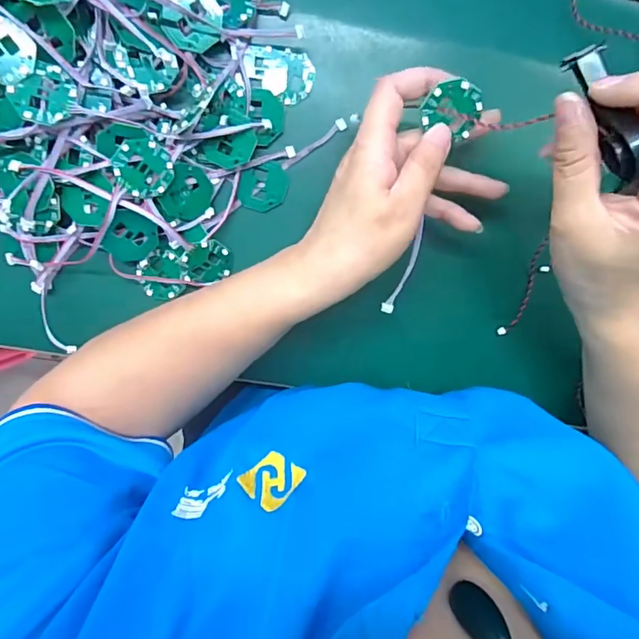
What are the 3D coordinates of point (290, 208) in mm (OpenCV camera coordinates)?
(-19, -77, 324)

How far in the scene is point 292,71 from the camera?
30.1 cm

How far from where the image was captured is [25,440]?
25.3 cm

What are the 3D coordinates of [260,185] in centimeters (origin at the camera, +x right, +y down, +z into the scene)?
(-4.0, -9.0, 31.6)

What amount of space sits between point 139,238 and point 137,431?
0.12 m

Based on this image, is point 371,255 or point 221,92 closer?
point 371,255

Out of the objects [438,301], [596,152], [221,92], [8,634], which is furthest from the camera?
[438,301]

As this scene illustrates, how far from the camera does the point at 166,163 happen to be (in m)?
0.29

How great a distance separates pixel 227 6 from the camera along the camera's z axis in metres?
0.28

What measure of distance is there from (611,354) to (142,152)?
0.30 meters

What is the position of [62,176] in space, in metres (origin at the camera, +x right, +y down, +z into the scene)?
(-0.155, -0.087, 0.282)

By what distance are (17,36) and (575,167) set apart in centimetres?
29.7

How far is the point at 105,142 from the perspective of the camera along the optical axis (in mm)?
283

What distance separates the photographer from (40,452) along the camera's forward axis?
0.818ft

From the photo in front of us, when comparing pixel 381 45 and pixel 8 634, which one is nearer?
pixel 8 634

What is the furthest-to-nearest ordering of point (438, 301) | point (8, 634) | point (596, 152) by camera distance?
point (438, 301), point (596, 152), point (8, 634)

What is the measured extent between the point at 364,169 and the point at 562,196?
0.10 metres

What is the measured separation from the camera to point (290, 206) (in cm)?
32.4

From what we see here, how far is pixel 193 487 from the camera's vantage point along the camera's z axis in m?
0.23

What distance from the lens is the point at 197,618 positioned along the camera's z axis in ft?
0.55

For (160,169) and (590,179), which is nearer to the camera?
(590,179)

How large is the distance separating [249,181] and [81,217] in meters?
0.11

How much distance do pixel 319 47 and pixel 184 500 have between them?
0.900 feet
